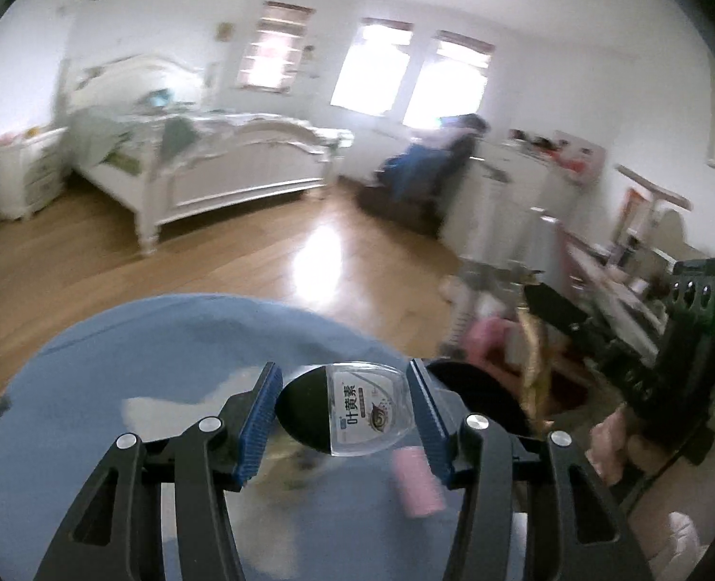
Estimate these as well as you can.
how far is the spot at pixel <354, 539> from the spot at pixel <198, 476> in real life
No need to be exact. 0.2m or so.
0.77m — is the white bed located at <226, 167> closer than that to the camera? True or false? False
Are the camera and the blue-clothed round table located at <112, 387> separated by more than 0.1m? True or false? True
How far is the dark round bin located at <475, 392> from me, looking through this camera? No need to be exact. It's about 0.6m away.
The spot at pixel <309, 53> vs the spot at pixel <351, 242>: how much deeper into the scene is the first? No need to be exact. It's 0.9m deeper.
